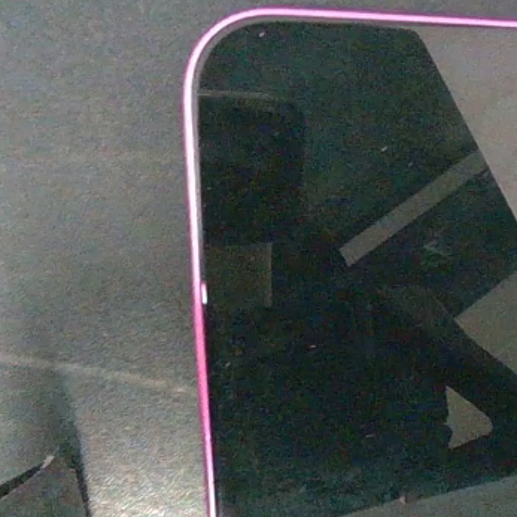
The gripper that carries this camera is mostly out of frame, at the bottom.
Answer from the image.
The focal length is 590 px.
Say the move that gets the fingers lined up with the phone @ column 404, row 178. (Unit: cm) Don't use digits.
Right by one centimetre and up by five centimetres.

